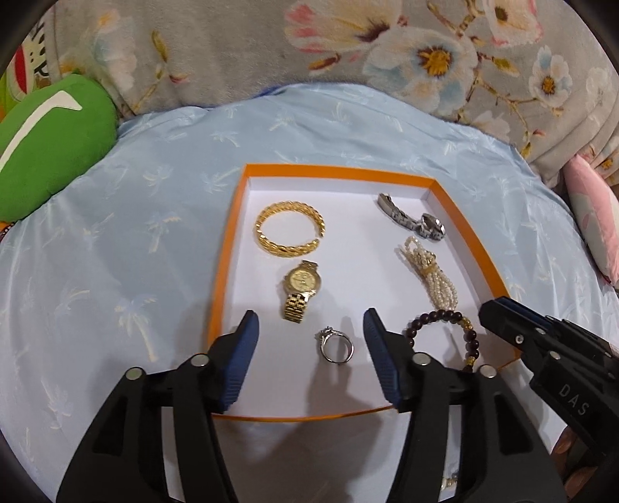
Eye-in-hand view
Q: I'm curious how wide the gold watch near (x=301, y=283) is. I need it in cm.
A: I'd estimate 1.9 centimetres.
Q: In this picture, how far from the camera is the gold watch near (x=301, y=283)? I need it in cm.
A: About 15.0 centimetres from the camera.
